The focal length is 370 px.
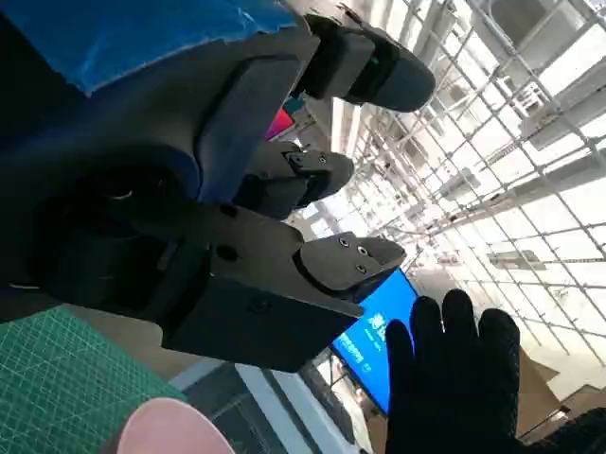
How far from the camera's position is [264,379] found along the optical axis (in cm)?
108.1

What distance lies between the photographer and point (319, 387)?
117.9 centimetres

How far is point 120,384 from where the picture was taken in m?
0.448

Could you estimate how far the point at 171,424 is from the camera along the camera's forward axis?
332mm

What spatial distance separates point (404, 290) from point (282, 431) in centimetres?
55.1

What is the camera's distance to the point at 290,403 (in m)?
1.063

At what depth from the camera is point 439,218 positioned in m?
5.171

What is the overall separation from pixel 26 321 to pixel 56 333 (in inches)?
1.45

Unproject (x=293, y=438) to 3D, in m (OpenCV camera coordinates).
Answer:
(-0.024, 0.584, 1.030)

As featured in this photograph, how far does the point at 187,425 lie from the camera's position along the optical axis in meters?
0.337

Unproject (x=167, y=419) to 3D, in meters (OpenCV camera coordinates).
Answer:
(-0.121, 0.171, 0.330)

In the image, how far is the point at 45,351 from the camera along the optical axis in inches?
14.68

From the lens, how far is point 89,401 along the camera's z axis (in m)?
0.386

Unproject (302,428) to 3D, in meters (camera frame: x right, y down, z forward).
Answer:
(0.002, 0.563, 1.041)
